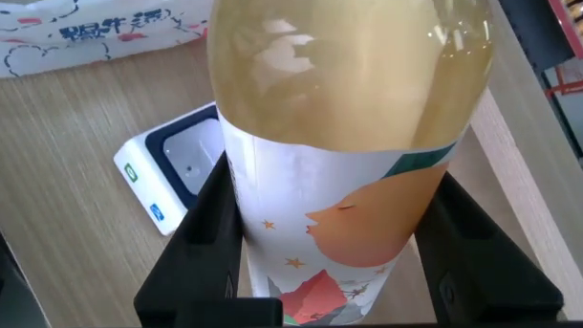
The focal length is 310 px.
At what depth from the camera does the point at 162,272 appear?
73mm

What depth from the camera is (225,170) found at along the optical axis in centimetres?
10.7

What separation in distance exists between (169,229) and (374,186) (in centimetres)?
28.8

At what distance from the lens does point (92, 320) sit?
275 mm

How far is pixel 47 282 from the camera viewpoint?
0.265 m

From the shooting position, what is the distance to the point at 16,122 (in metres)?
0.284

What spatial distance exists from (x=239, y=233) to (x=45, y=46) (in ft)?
0.968

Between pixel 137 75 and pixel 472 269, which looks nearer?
pixel 472 269

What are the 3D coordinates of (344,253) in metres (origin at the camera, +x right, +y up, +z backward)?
(0.015, -0.026, -0.090)

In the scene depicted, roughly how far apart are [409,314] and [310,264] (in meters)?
0.543

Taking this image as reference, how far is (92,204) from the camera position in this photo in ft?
0.988

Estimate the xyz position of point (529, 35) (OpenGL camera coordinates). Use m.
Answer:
(1.288, 0.692, -1.663)

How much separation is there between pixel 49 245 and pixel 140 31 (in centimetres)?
22.4

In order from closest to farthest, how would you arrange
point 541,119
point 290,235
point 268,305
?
point 268,305 → point 290,235 → point 541,119

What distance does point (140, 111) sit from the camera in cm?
35.6

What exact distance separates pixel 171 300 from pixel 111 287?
0.917ft

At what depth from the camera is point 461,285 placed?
0.073 meters

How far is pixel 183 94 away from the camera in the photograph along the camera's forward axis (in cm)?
39.7

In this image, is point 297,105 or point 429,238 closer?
point 297,105

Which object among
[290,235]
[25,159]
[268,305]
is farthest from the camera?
[25,159]

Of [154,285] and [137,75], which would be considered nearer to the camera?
[154,285]

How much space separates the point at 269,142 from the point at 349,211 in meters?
0.026

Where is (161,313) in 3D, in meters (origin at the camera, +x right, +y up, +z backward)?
(-0.027, -0.031, -0.065)
